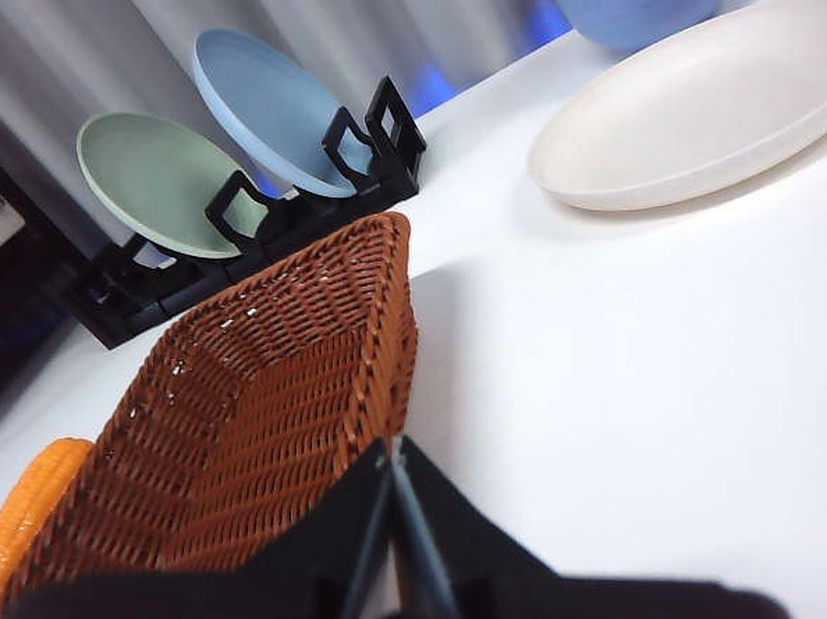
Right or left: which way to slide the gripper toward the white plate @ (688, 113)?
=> right
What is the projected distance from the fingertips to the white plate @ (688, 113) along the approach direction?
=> ~0.316 m
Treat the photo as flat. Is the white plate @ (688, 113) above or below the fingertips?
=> above
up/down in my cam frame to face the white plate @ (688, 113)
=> up
